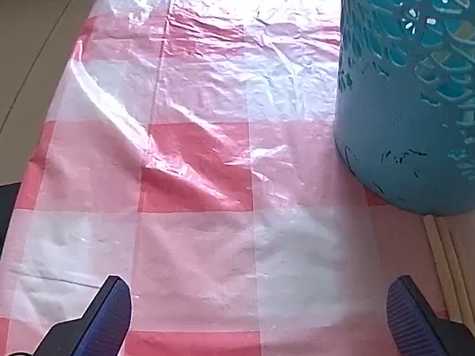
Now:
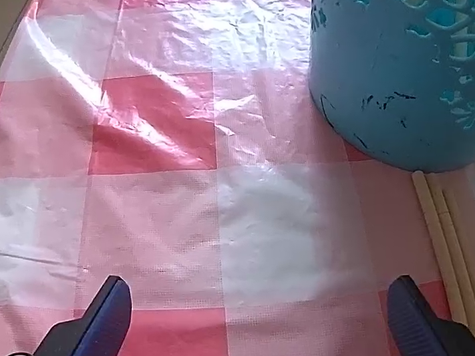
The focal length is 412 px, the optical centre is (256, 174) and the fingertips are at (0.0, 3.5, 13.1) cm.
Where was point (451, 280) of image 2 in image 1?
[455, 310]
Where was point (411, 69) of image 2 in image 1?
[423, 131]
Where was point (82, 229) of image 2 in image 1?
[133, 260]
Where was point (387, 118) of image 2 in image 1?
[403, 170]
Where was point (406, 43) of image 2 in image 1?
[420, 109]
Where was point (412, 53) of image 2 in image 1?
[425, 118]
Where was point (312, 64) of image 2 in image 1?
[337, 118]
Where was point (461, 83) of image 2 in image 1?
[466, 143]
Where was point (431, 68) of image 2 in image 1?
[440, 131]
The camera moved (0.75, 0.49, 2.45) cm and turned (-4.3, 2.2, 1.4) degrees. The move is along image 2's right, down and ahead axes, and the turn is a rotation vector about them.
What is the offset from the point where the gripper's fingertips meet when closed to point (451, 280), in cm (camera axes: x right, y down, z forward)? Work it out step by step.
In image 1: (455, 310)
Lens distortion: too large to triangulate
Depth ≈ 14.2 cm
Right of the camera ≈ 7.5 cm
Down from the camera ≈ 4.1 cm
Offset = (right, down, depth) - fingertips = (7.5, 4.1, 14.2) - (0.0, 3.5, 13.1) = (7.5, 0.6, 1.1) cm
Between the fingers? no
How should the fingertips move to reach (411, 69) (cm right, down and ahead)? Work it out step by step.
In image 1: (423, 131)
Lens distortion: too large to triangulate
Depth ≈ 12.2 cm
Right of the camera ≈ 4.9 cm
Down from the camera ≈ -3.4 cm
Offset = (right, down, depth) - fingertips = (4.9, -3.4, 12.2) - (0.0, 3.5, 13.1) = (4.9, -6.9, -0.9) cm
Between the fingers? no
